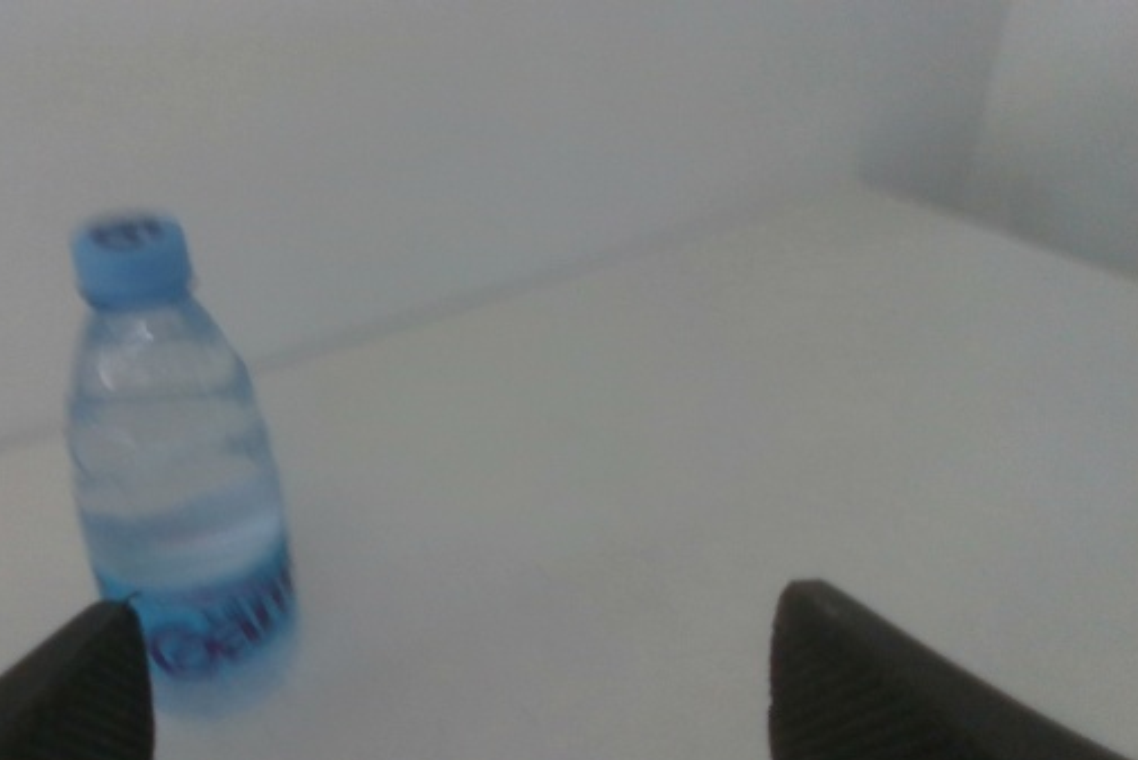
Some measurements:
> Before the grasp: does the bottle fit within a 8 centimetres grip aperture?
Yes.
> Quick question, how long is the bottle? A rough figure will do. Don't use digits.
Fifteen centimetres.
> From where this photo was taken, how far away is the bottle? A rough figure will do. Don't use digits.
Thirty-two centimetres.
